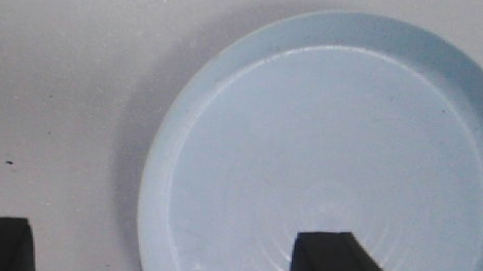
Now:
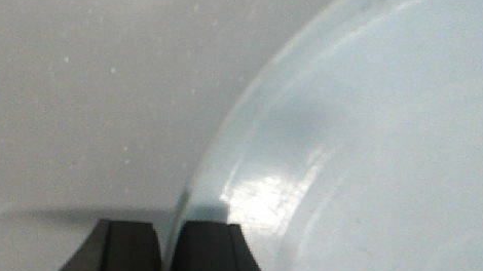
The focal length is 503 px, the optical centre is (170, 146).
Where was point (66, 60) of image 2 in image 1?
[120, 47]
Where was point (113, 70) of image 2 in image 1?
[142, 51]
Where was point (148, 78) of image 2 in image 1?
[159, 55]
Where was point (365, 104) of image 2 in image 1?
[270, 68]
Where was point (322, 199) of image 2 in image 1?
[254, 120]
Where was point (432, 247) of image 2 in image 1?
[318, 147]
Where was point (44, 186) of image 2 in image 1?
[107, 112]
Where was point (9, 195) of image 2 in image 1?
[89, 117]
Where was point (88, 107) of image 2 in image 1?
[130, 70]
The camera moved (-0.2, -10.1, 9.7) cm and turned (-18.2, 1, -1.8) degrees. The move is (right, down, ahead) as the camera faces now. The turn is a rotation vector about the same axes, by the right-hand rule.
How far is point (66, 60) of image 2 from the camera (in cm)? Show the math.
Match in image 1: (120, 47)
Lens distortion: small
Without the rotation = (120, 47) rotated by (18.2, -1, 1.8) degrees = (110, -139)
Parallax in y = -139 - 60 = -199 px
Pixels from centre = -139 - 146 = -285 px
Depth = (focal length * move down - pixels from centre * move ahead) / parallax = (503 * (-10.1) - (-285) * 9.7) / (-199) = (-5080.3 - (-2764.5)) / (-199) = -2315.8 / (-199) = 11.6 cm
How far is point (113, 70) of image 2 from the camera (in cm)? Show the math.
Match in image 1: (142, 51)
Lens distortion: small
Without the rotation = (142, 51) rotated by (18.2, -1, 1.8) degrees = (135, -133)
Parallax in y = -133 - 70 = -203 px
Pixels from centre = -133 - 146 = -279 px
Depth = (focal length * move down - pixels from centre * move ahead) / parallax = (503 * (-10.1) - (-279) * 9.7) / (-203) = (-5080.3 - (-2706.3)) / (-203) = -2374 / (-203) = 11.7 cm
